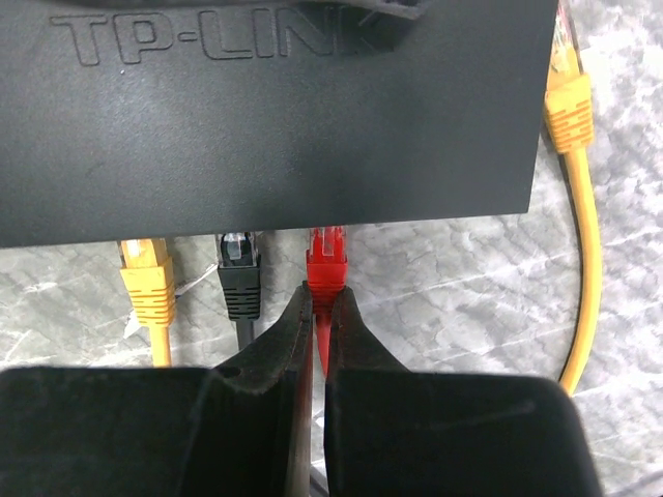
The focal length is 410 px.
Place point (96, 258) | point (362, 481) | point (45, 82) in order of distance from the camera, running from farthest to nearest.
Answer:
point (96, 258) → point (45, 82) → point (362, 481)

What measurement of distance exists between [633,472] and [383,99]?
9.17 inches

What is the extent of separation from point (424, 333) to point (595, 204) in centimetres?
7.9

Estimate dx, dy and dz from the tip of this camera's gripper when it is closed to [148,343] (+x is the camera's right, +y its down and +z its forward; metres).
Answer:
(-0.067, 0.018, 0.005)

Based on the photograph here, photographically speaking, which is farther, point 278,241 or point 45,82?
point 278,241

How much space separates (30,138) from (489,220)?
0.456ft

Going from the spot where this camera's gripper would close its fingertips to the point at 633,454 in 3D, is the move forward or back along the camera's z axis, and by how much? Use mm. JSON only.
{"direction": "forward", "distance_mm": 53}

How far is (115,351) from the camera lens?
154 millimetres

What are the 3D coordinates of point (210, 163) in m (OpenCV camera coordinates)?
(-0.033, -0.021, 0.105)

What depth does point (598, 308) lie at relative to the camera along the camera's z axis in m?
0.161

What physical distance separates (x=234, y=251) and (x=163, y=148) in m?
0.037

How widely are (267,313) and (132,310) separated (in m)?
0.049

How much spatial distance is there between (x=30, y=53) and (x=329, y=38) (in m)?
0.069

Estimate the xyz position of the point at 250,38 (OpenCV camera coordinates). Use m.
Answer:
(-0.021, -0.048, 0.094)

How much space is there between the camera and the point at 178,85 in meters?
0.097

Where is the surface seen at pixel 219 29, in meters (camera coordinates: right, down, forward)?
(-0.028, -0.050, 0.093)

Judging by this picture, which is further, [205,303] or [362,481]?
[205,303]

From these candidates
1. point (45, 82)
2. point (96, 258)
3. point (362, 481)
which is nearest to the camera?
point (362, 481)

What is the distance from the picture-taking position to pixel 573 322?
16.7 cm

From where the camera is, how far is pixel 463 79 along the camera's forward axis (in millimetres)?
101

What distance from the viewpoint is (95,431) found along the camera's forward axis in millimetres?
31

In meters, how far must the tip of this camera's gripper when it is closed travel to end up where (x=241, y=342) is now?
0.035

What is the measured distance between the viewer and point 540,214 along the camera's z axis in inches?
5.76

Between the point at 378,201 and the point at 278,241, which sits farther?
the point at 278,241

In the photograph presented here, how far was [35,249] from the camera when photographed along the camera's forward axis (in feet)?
0.447

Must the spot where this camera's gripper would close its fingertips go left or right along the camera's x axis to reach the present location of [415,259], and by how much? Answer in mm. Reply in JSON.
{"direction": "right", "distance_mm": 33}

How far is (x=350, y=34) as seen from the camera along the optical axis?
0.096m
